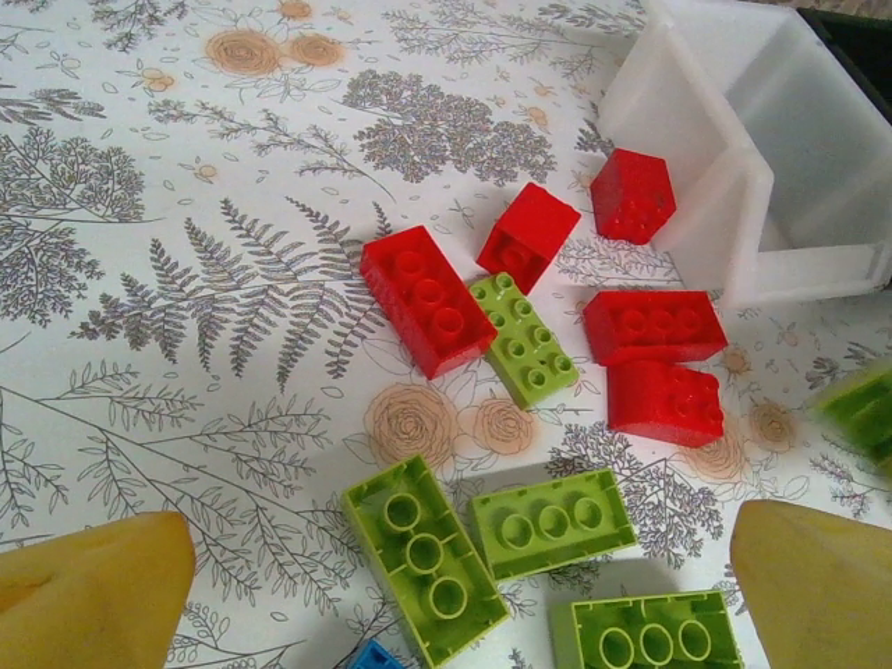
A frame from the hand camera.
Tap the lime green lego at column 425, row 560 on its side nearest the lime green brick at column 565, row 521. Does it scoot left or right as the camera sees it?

left

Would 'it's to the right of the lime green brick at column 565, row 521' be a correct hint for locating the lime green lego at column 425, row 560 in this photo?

no

